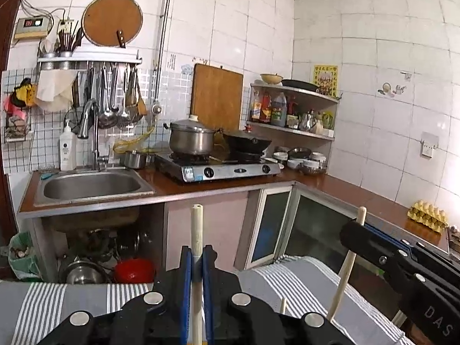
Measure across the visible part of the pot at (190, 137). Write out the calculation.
Physical span ≈ 25.7 cm
Edges: (169, 144), (215, 130)
Apparent span = √((215 − 169)² + (144 − 130)²) = 48 px
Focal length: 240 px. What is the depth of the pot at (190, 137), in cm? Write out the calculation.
Distance from the camera = focal length × physical span ÷ apparent span = 240 × 25.7 ÷ 48 = 128.5 cm
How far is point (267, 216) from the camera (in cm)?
144.4
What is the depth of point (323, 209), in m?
1.317
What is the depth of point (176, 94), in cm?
145.1
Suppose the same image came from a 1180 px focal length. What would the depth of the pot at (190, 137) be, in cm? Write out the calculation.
Distance from the camera = focal length × physical span ÷ apparent span = 1180 × 25.7 ÷ 48 = 631.8 cm
